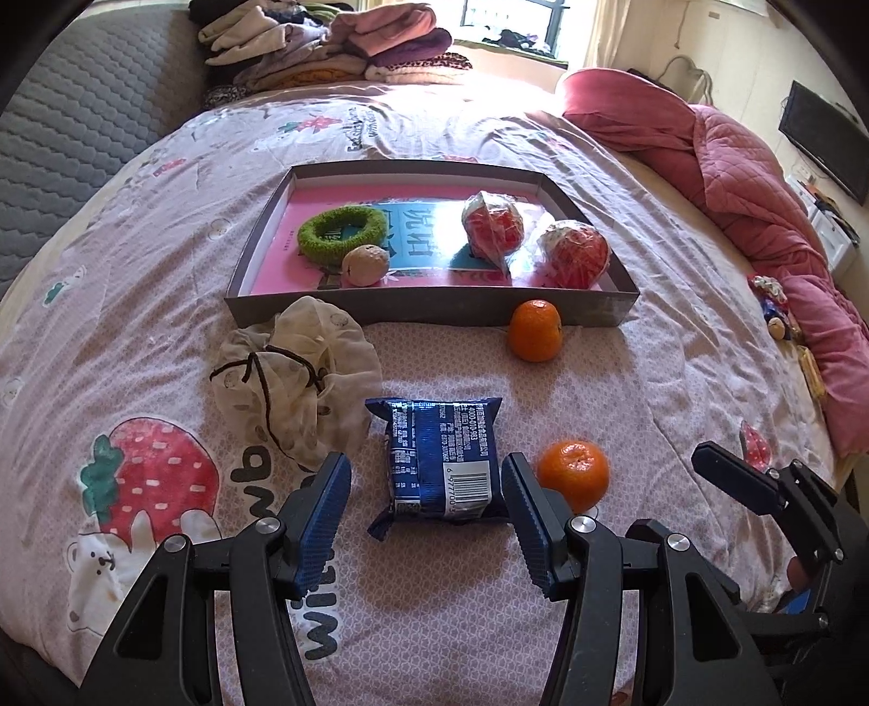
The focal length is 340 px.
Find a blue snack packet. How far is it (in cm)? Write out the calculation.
Position in the image: (441, 459)
Opposite edges: (428, 400), (440, 521)
Apparent size = sqrt((440 - 428)**2 + (521 - 400)**2) = 122 px
Actual size ~ 5.5 cm
Distance from the camera = focal length * actual size / apparent size = 340 * 5.5 / 122 = 15.3 cm
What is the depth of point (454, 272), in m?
0.250
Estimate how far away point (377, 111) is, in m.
0.500
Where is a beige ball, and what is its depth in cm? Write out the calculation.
Position in the image: (365, 264)
Opposite edges: (341, 266), (389, 266)
Apparent size = 389 - 341 = 48 px
Actual size ~ 3.3 cm
Distance from the camera = focal length * actual size / apparent size = 340 * 3.3 / 48 = 23.4 cm
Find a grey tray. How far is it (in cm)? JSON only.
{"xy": [435, 312], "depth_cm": 21.2}
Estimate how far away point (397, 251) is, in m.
0.260
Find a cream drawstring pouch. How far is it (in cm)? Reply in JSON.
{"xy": [296, 374], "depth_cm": 14.3}
